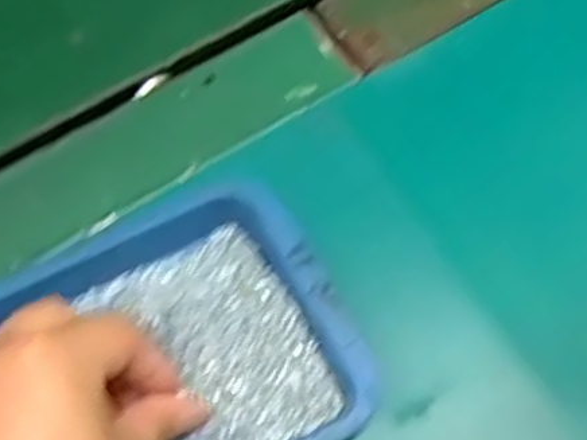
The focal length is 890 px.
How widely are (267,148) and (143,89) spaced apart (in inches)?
3.16

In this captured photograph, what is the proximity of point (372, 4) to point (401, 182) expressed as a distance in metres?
0.094

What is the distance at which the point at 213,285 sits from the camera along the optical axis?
37.4 centimetres

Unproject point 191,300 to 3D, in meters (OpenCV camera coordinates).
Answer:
(-0.042, 0.034, 0.371)

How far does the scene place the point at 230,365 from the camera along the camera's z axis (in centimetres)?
35.5

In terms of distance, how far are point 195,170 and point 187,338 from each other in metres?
0.081

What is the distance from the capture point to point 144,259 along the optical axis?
38.1 centimetres

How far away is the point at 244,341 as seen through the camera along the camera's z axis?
1.185 feet

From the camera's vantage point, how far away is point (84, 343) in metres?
0.291

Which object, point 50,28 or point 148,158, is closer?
point 148,158

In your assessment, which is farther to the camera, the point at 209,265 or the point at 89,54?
the point at 89,54

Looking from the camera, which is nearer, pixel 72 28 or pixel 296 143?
pixel 296 143

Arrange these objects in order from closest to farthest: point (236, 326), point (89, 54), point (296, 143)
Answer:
point (236, 326)
point (296, 143)
point (89, 54)

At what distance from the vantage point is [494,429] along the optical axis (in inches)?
16.90

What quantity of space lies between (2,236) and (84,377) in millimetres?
134

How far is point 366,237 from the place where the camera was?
403mm

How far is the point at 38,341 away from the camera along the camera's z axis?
11.01 inches

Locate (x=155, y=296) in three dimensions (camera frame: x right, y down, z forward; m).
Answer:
(-0.057, 0.032, 0.372)

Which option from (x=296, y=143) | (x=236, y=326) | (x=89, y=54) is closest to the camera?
(x=236, y=326)

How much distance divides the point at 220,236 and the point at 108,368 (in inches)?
4.07

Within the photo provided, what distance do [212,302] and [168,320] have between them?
0.019 metres

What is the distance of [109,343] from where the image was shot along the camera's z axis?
0.303m

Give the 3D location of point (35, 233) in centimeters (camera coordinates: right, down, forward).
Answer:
(-11.1, 0.6, 39.2)
